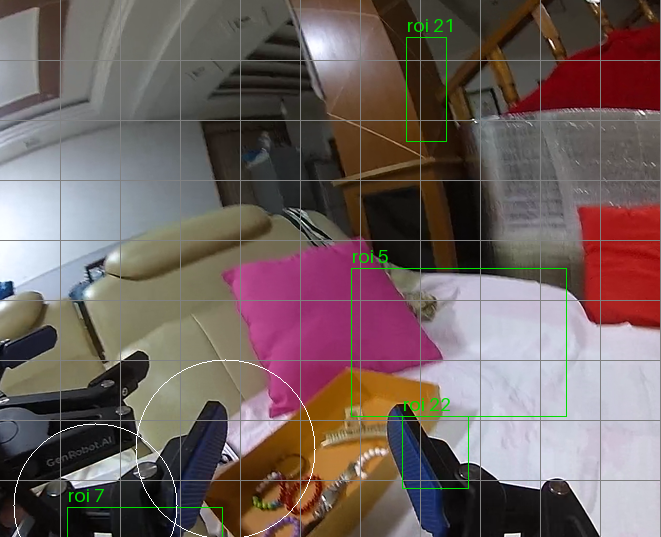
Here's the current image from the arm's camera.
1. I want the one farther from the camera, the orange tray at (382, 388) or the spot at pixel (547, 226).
spot at pixel (547, 226)
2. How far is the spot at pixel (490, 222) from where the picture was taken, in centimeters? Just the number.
108.5
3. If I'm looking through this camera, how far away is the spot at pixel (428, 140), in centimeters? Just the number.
98.7
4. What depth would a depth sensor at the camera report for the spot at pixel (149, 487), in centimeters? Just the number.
6.5
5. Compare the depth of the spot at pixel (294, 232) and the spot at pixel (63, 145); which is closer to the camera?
spot at pixel (294, 232)
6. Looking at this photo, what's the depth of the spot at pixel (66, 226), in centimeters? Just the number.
280.1
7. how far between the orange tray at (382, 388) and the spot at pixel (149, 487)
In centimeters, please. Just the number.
52.1
